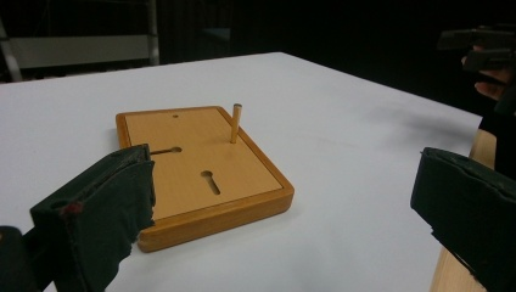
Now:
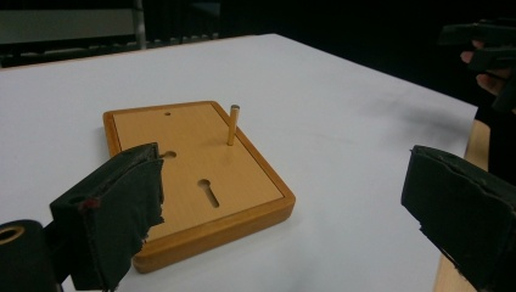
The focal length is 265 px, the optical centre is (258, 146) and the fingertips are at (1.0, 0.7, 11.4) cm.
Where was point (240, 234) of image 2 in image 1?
[240, 221]
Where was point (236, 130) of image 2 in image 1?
[238, 130]
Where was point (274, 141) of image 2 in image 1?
[276, 143]
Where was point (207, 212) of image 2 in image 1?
[208, 198]
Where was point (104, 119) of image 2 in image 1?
[116, 120]
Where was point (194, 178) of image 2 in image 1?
[197, 169]
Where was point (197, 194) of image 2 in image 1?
[200, 182]
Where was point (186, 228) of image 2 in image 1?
[188, 211]
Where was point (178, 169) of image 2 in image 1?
[183, 162]
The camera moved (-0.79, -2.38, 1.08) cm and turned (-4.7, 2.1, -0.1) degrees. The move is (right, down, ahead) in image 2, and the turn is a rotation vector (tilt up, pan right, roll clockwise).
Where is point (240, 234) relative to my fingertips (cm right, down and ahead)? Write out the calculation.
Match in image 1: (240, 221)
Lens distortion: small
Without the rotation = (240, 221) rotated by (4.7, -2.1, 0.1) degrees = (231, 198)
Disparity in y = 198 - 234 = -36 px
Pixels from centre = 198 - 146 = 52 px
Depth = (focal length * move down - pixels from centre * move ahead) / disparity = (265 * (-2.38) - 52 * 1.08) / (-36) = (-630.7 - 56.16) / (-36) = -686.86 / (-36) = 19.1 cm
Right of the camera = (x - centre x) * depth / focal length = (240 - 258) * 19.1 / 265 = -1.3 cm
Down from the camera = (y - centre y) * depth / focal length = (234 - 146) * 19.1 / 265 = 6.3 cm
Offset = (right, down, depth) - fingertips = (-1.3, 6.3, 19.1) - (1.0, 0.7, 11.4) = (-2.3, 5.6, 7.7) cm
If I closed now, would that point be between the fingertips? no
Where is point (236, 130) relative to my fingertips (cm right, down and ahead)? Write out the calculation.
Match in image 1: (238, 130)
Lens distortion: small
Without the rotation = (238, 130) rotated by (4.7, -2.1, 0.1) degrees = (228, 108)
Disparity in y = 108 - 130 = -22 px
Pixels from centre = 108 - 146 = -38 px
Depth = (focal length * move down - pixels from centre * move ahead) / disparity = (265 * (-2.38) - (-38) * 1.08) / (-22) = (-630.7 - (-41.04)) / (-22) = -589.66 / (-22) = 26.8 cm
Right of the camera = (x - centre x) * depth / focal length = (236 - 258) * 26.8 / 265 = -2.2 cm
Down from the camera = (y - centre y) * depth / focal length = (130 - 146) * 26.8 / 265 = -1.6 cm
Offset = (right, down, depth) - fingertips = (-2.2, -1.6, 26.8) - (1.0, 0.7, 11.4) = (-3.2, -2.3, 15.4) cm
If I closed now, would that point be between the fingertips? no
